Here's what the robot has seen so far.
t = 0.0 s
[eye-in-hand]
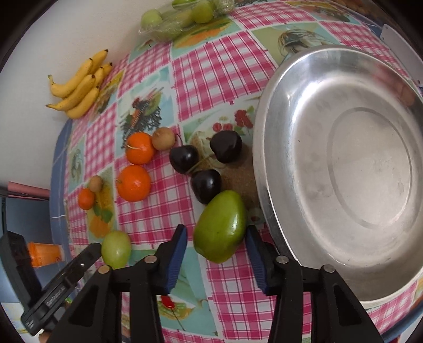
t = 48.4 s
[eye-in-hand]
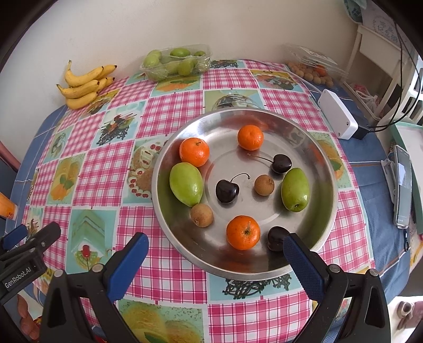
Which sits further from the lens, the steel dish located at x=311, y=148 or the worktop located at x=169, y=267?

The steel dish.

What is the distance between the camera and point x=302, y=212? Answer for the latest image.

18.8 centimeters.

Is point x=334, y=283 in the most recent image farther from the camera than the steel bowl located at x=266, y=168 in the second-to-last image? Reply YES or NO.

NO.

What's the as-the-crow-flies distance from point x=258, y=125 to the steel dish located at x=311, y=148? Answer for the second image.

9.1 centimeters.

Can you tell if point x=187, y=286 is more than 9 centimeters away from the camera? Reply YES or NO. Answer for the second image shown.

YES.

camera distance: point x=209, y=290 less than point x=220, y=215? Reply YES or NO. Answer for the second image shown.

YES.

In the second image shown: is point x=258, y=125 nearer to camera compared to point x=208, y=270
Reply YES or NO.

NO.

